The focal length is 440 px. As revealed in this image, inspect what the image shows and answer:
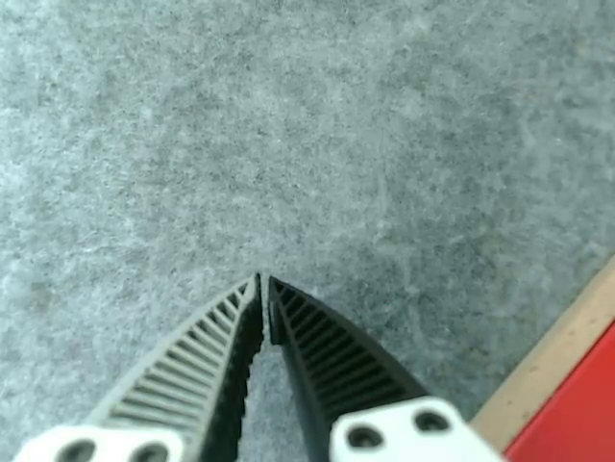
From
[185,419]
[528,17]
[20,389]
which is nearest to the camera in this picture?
[185,419]

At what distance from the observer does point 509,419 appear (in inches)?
4.76

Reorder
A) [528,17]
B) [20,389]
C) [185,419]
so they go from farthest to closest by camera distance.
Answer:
[528,17], [20,389], [185,419]

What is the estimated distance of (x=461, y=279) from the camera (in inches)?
5.15

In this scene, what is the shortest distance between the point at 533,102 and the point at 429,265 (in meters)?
0.063

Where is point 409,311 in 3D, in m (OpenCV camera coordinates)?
(0.033, 0.025, 0.129)

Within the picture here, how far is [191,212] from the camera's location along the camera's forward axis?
132 millimetres

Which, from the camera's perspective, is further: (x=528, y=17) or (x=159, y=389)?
(x=528, y=17)

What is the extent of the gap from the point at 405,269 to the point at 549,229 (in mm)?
46

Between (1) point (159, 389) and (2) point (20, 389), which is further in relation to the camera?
(2) point (20, 389)

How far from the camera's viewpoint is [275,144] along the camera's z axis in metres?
0.136

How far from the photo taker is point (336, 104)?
139mm

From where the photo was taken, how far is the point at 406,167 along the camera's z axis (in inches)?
5.35

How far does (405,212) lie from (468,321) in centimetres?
3.7

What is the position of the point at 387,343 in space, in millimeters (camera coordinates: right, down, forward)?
(26, 34, 127)

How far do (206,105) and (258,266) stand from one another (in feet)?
0.175

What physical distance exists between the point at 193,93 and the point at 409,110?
6.9 cm

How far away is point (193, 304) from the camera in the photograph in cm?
12.6

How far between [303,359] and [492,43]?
0.389ft

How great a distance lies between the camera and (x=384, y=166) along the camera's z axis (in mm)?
136

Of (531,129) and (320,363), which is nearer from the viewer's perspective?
(320,363)

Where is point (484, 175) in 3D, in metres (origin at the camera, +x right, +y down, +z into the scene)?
(0.058, -0.015, 0.136)

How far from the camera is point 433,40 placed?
0.143m
